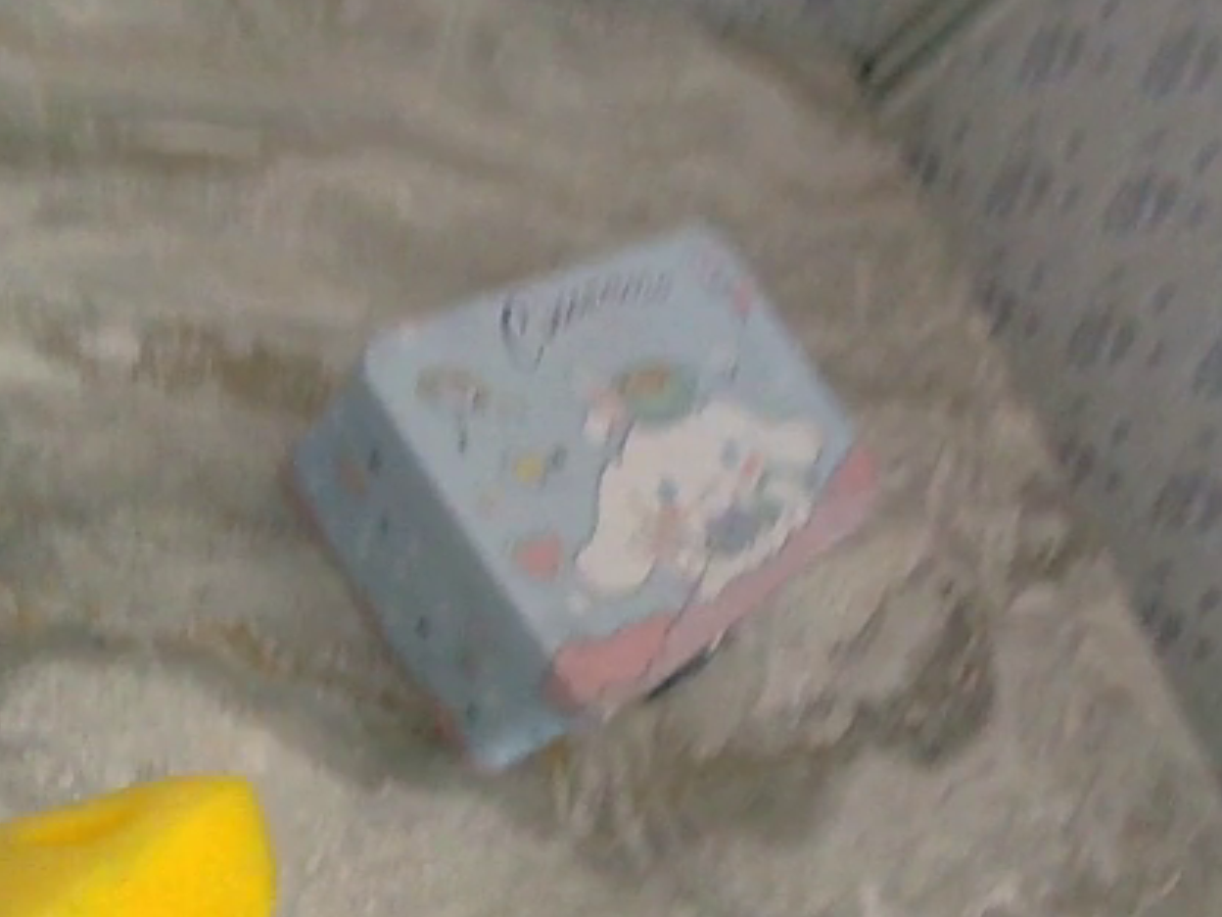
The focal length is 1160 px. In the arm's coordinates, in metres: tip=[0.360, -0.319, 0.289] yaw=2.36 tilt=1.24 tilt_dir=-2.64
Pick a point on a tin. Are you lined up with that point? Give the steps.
Tin: pixel (591, 477)
Going straight down, the gripper lands: below the image
Offset right in the image ~ 0.074 m
Offset up in the image ~ 0.179 m
Image right, in the arm's axes = (cos(yaw), sin(yaw)) = (cos(2.36), sin(2.36)) = (-0.710, 0.704)
Image up, in the arm's axes = (-sin(yaw), cos(yaw)) = (-0.704, -0.710)
Move = offset right * image right + offset up * image up = 0.074 * (-0.710, 0.704) + 0.179 * (-0.704, -0.710) = (-0.179, -0.075) m
Target = tip + move = (0.360, -0.319) + (-0.179, -0.075) = (0.181, -0.394) m
Distance to move = sqrt((-0.179)**2 + (-0.075)**2) = 0.194 m
Lined up (within 0.02 m)? 0.194 >= 0.02, so no
